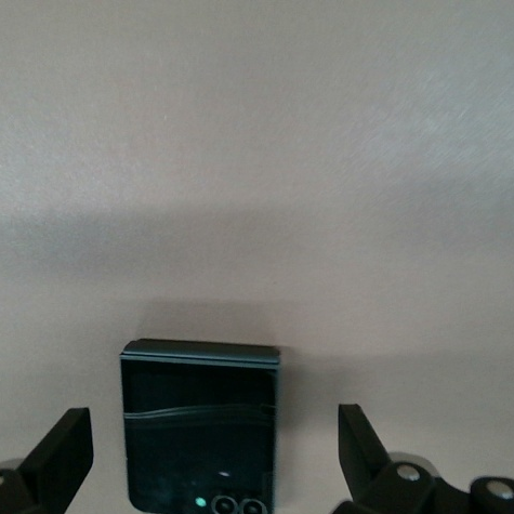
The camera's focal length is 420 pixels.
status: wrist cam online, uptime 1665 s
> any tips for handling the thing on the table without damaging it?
Grip it lightly by its side edges and avoid scraping the glossy face or lenses.
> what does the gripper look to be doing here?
It seems to be lining up its open jaws to pick up the item on the surface.
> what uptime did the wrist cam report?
1665 s
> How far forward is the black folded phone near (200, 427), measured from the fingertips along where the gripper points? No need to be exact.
1 inch
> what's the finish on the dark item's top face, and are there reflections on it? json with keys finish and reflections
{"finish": "glossy", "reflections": true}
